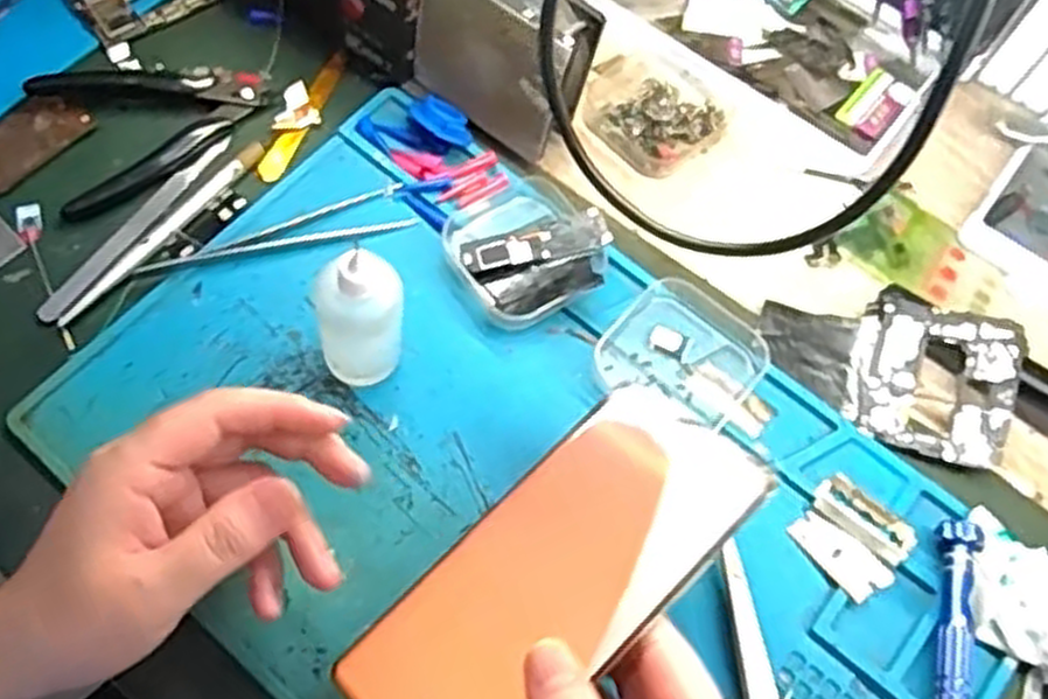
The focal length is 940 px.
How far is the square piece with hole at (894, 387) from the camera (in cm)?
41.7
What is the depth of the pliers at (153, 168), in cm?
46.4
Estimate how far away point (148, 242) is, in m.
0.442
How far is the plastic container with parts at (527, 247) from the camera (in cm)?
43.6
